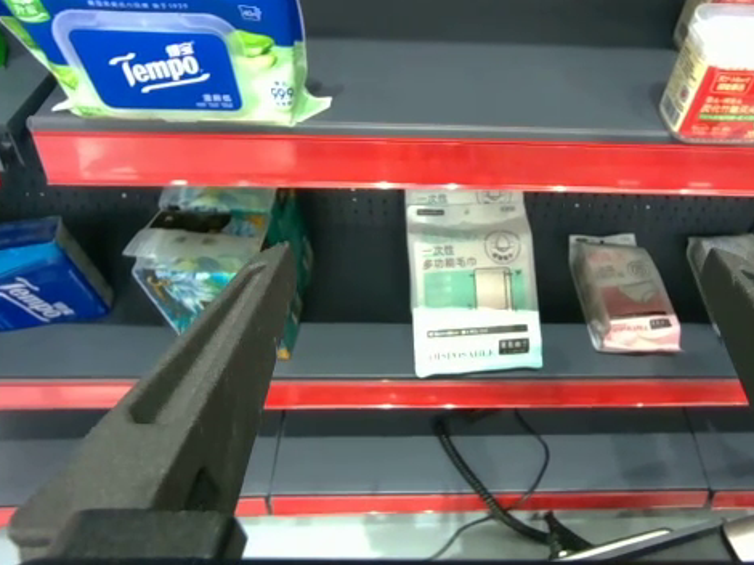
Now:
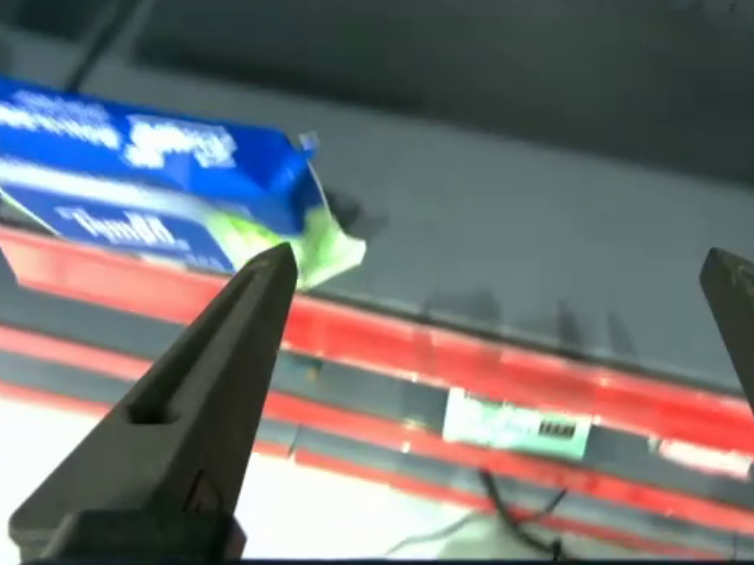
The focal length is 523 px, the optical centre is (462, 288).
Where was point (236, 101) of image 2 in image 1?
hidden
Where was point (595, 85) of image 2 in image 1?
[469, 14]
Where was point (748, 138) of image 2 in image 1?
[578, 27]
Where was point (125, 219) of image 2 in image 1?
[165, 55]
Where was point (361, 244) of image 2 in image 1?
[328, 99]
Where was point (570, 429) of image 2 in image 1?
[525, 344]
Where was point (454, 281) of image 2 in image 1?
[401, 110]
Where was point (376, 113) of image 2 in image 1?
[318, 42]
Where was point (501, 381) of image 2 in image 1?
[450, 167]
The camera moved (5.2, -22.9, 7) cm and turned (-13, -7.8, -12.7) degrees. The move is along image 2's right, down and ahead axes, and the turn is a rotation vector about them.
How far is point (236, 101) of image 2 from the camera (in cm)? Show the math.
In image 1: hidden, so can't triangulate
Depth ≈ 35.1 cm
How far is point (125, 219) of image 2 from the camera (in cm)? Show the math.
In image 1: (165, 55)
Lens distortion: small
With the camera's turn undone = (165, 55) rotated by (13, 7.8, 12.7) degrees = (291, -145)
Shift in y = -145 - 219 = -364 px
Pixels from centre = -145 - 288 = -433 px
Depth = (focal length · move down - pixels from centre · move ahead) / shift = (523 · (-22.9) - (-433) · 7) / (-364) = (-11976.7 - (-3031)) / (-364) = -8945.7 / (-364) = 24.6 cm
